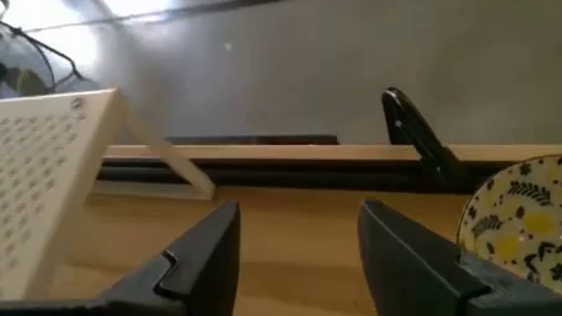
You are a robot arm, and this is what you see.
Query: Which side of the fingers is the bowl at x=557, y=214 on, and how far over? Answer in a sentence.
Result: The lateral move that lines the hand up with the bowl is 17.3 centimetres to the right.
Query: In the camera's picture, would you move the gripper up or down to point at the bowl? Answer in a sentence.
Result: Aiming the end effector at the bowl requires, in the camera image, a move down.
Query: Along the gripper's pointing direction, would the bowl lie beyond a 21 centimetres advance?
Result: Nope.
